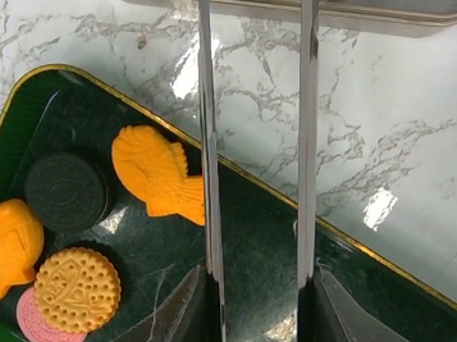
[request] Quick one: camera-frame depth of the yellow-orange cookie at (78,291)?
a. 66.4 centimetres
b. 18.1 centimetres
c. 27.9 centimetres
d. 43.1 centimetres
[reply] c
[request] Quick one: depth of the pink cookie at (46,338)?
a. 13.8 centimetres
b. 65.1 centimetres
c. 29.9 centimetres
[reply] c
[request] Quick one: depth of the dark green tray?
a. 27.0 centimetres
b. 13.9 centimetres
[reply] a
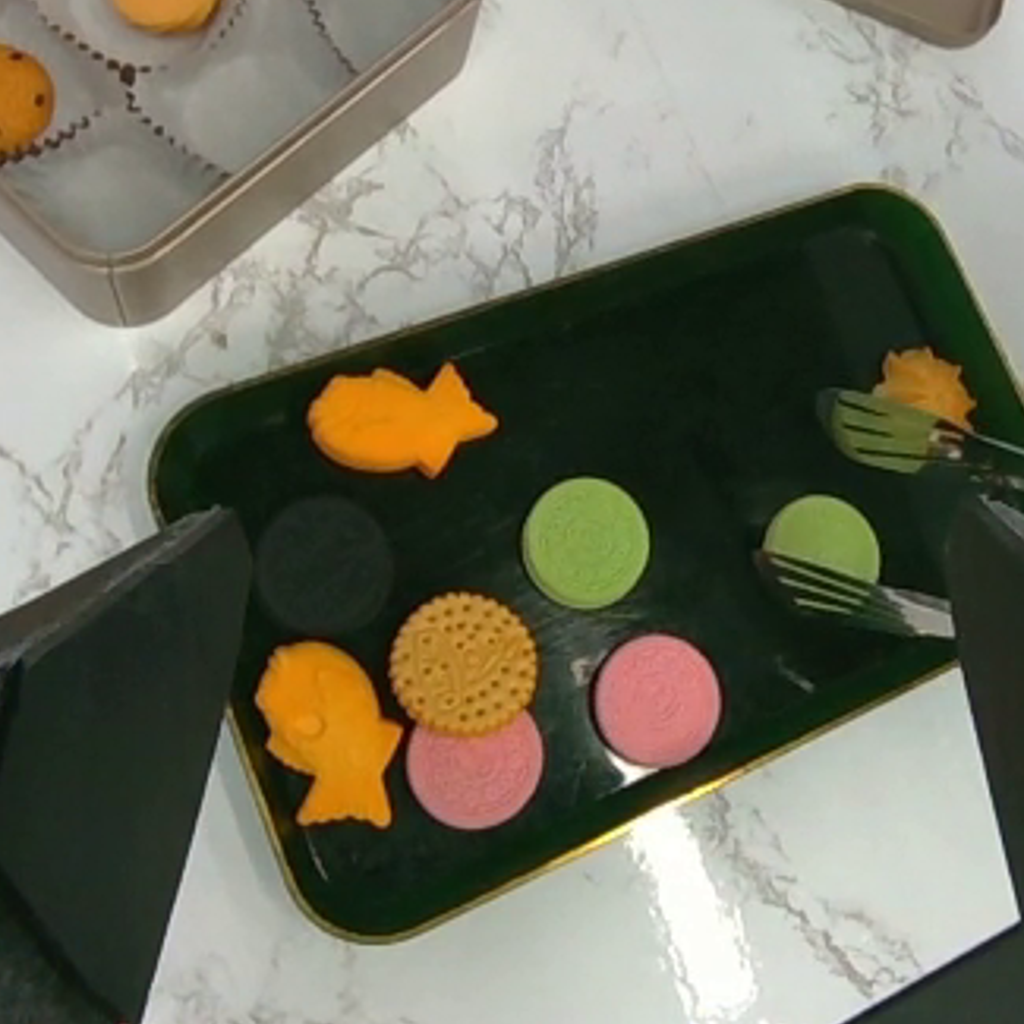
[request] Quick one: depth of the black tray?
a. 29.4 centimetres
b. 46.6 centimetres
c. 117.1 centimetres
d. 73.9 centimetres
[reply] b
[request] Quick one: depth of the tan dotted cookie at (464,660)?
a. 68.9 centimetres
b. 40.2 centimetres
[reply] b
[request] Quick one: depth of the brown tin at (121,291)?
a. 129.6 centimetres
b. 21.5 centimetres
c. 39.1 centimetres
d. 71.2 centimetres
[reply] c
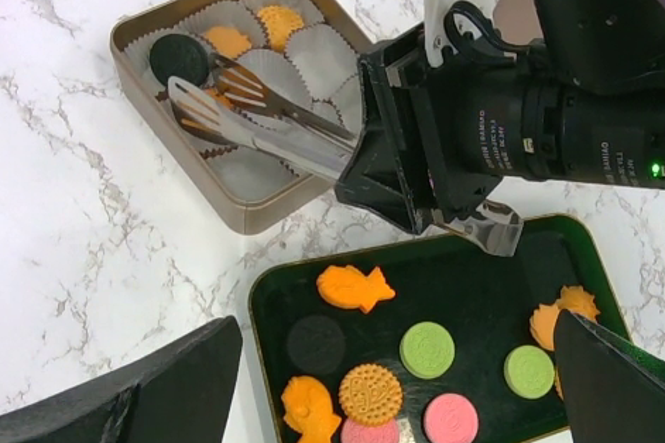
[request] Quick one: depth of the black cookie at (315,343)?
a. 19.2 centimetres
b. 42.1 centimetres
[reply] b
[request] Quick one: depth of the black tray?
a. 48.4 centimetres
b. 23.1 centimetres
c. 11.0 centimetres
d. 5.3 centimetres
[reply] a
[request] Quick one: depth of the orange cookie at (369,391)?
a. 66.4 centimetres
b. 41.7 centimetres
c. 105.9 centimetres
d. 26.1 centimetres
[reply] b
